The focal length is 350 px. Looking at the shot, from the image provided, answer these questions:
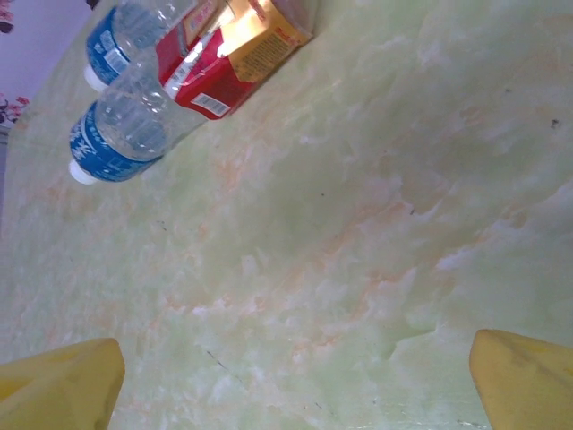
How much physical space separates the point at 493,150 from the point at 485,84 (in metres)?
0.031

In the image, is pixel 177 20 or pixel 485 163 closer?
pixel 485 163

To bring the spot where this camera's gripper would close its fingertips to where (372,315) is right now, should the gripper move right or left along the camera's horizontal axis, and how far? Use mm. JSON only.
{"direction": "right", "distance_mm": 39}

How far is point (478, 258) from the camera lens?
147 mm

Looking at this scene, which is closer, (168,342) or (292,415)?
(292,415)

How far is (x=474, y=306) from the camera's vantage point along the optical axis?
0.146 meters

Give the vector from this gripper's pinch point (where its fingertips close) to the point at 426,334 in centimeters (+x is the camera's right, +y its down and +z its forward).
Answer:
(6.0, 1.7, 6.3)

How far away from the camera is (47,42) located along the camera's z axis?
55.2cm

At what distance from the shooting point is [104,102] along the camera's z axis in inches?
10.17

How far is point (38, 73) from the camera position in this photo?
602mm

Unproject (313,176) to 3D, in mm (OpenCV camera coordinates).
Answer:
(15, -23, 207)

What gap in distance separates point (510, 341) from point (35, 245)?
584 mm

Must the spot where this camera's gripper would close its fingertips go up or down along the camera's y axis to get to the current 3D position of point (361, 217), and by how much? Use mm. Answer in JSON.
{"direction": "up", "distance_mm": 36}

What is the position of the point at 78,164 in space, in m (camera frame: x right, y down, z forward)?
(-0.180, -0.044, 0.295)

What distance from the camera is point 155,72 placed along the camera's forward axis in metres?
0.230

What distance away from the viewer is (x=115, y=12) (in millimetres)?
271

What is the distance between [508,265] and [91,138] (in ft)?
0.944

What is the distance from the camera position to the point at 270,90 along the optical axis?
24.0 cm

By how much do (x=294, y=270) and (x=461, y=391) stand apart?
10.2 cm

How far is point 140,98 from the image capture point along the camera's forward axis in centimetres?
24.2

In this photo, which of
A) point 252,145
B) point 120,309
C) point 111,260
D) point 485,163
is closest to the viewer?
point 485,163

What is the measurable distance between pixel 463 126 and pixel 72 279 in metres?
0.424

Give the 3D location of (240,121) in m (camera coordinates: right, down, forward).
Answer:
(-0.036, -0.069, 0.255)

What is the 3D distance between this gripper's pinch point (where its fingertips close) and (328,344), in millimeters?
100

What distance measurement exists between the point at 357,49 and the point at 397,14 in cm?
2.6

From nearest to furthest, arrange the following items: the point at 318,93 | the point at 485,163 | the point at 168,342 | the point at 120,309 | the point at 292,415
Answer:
the point at 485,163, the point at 292,415, the point at 318,93, the point at 168,342, the point at 120,309

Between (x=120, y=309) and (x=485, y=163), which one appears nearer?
(x=485, y=163)
